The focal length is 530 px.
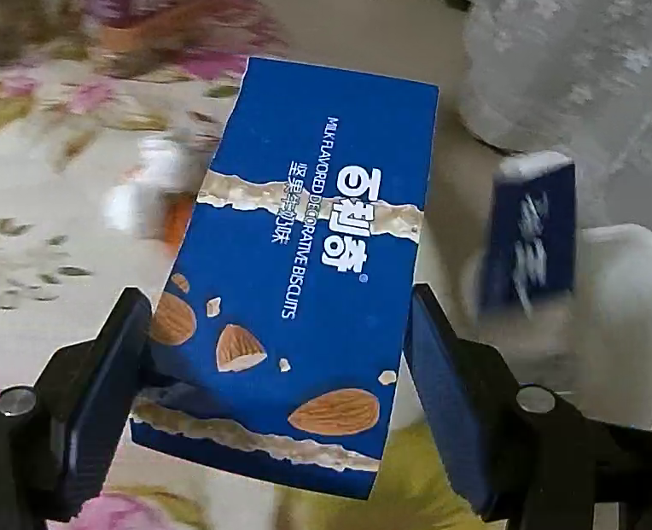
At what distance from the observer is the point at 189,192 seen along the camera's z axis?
11.22 inches

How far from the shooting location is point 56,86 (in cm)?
31.0

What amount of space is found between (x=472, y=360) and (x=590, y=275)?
0.403 meters

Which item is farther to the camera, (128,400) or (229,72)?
(229,72)

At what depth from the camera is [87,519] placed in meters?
0.210

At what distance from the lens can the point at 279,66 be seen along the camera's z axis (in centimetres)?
13.5

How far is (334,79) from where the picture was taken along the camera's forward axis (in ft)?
0.439

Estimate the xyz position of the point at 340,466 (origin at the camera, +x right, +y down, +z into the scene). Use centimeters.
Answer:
(0.4, 4.2, 10.4)

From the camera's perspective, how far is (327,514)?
242 mm

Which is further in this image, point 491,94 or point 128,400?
point 491,94

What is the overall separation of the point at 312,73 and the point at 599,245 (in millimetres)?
343

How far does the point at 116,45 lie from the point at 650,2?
57.5 centimetres

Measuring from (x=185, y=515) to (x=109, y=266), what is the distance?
139 millimetres

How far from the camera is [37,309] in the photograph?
0.816 feet

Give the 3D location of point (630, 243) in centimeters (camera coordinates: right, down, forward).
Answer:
(26.2, -0.7, 40.0)

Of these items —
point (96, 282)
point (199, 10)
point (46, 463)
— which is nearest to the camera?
point (46, 463)

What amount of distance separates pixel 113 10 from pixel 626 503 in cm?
34.2

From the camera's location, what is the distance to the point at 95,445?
0.259 feet

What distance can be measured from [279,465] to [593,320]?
458 mm

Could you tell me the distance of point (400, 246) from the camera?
0.121 m

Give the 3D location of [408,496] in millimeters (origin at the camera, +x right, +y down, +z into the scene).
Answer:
(44, 122, 255)

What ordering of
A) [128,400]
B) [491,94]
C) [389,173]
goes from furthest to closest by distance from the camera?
[491,94] → [389,173] → [128,400]
